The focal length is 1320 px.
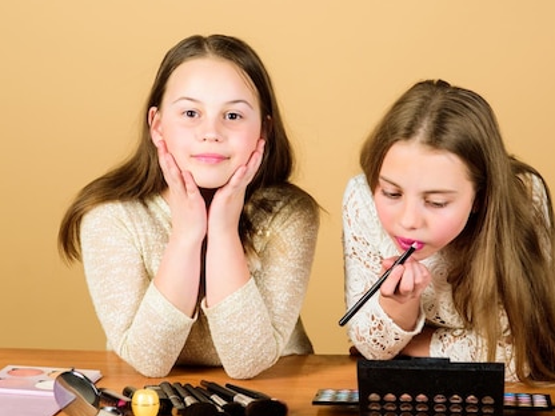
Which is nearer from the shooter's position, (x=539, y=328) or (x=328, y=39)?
(x=539, y=328)

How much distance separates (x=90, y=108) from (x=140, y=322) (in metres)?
1.66

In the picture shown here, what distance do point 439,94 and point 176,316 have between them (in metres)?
0.60

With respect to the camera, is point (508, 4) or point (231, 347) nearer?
point (231, 347)

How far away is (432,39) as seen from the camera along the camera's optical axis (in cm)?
366

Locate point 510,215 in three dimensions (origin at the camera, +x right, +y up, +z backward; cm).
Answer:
(40, -1, -226)

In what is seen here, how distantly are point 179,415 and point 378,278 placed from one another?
0.48m

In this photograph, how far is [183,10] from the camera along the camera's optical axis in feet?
12.3

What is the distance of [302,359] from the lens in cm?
245

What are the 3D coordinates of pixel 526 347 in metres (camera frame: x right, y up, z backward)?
(0.43, -0.24, -2.27)

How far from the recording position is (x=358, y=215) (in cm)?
244

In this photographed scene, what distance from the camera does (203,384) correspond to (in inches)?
88.4

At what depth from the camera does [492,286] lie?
2.27 meters

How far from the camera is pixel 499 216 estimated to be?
2.25 meters

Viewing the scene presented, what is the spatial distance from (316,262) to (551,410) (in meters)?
1.89

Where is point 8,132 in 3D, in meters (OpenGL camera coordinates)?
(-0.79, 0.22, -3.90)

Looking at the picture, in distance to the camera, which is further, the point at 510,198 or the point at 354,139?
the point at 354,139

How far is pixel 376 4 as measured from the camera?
3.68 meters

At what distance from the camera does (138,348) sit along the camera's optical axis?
2286 millimetres

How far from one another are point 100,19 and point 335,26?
68 centimetres

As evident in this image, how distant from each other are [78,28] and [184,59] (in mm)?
1491
